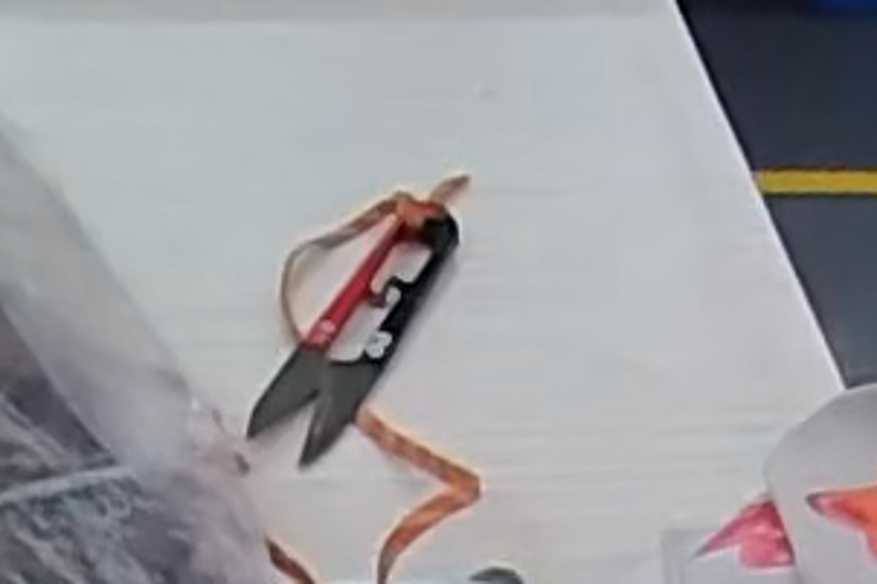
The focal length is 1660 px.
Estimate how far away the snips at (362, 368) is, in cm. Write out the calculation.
Opposite edges: (423, 200), (253, 440)
Physical span: about 7.5 cm
Apparent span = sqrt((423 - 253)^2 + (440 - 200)^2) = 294 px
Depth = focal length * physical span / apparent span = 1660 * 7.5 / 294 = 42.3 cm
